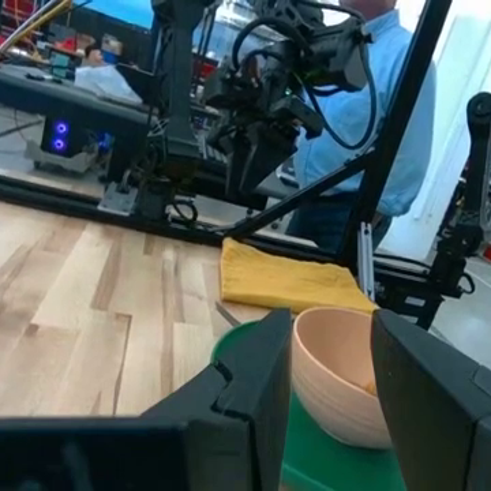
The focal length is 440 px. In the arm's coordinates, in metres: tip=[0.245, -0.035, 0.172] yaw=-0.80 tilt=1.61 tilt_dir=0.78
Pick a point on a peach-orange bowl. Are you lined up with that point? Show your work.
Peach-orange bowl: at (338, 386)
Where the gripper would land, going straight down: below the picture
Offset right in the picture ~ 0.064 m
Offset up in the picture ~ 0.171 m
Picture right, in the arm's axes = (cos(yaw), sin(yaw)) = (cos(-0.80), sin(-0.80)) = (0.697, -0.717)
Picture up, in the arm's axes = (-sin(yaw), cos(yaw)) = (0.717, 0.697)
Move = offset right * picture right + offset up * picture up = 0.064 * (0.697, -0.717) + 0.171 * (0.717, 0.697) = (0.167, 0.073) m
Goal = tip + move = (0.245, -0.035) + (0.167, 0.073) = (0.412, 0.038) m
Length of the move = sqrt(0.167**2 + 0.073**2) = 0.182 m
Lined up (within 0.02 m)? 0.182 >= 0.02, so no
